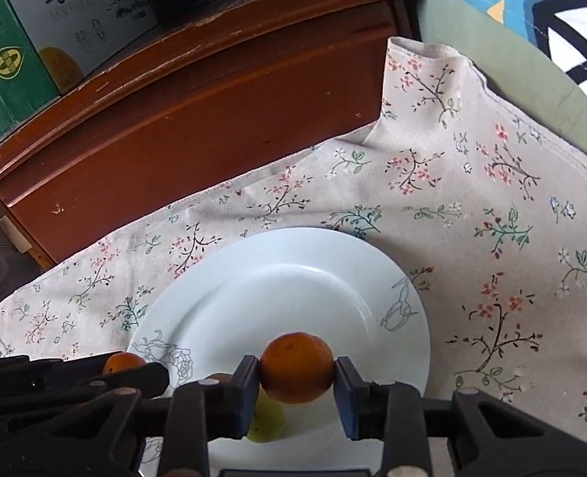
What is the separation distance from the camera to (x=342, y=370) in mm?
120

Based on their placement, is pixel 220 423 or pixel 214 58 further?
pixel 214 58

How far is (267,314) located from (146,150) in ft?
0.650

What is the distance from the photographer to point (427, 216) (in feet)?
0.873

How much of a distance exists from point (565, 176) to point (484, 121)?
0.246 feet

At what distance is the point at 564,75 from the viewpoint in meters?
0.142

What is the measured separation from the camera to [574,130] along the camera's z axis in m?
0.152

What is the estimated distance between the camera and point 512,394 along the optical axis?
0.161 meters

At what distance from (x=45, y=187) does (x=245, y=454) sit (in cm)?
32.5

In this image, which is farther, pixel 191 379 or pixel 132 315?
pixel 132 315

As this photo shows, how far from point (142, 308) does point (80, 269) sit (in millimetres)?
132

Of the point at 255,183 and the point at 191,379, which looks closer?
the point at 191,379

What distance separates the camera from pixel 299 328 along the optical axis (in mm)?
240

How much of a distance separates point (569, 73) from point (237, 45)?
244 millimetres

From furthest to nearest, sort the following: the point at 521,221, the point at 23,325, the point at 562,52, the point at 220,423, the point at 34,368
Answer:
the point at 23,325 → the point at 521,221 → the point at 34,368 → the point at 562,52 → the point at 220,423

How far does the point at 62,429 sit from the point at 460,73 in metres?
0.310

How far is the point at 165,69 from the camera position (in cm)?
27.5

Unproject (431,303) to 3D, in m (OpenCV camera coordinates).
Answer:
(0.086, 0.039, 0.225)

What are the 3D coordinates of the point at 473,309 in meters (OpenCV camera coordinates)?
(0.110, 0.041, 0.212)

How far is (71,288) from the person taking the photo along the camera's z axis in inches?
14.34

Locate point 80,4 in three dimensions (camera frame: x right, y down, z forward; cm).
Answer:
(-22.2, -25.4, 30.3)

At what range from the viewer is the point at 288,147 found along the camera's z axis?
1.190ft

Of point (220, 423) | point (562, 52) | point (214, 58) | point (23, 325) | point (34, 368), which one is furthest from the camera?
point (23, 325)
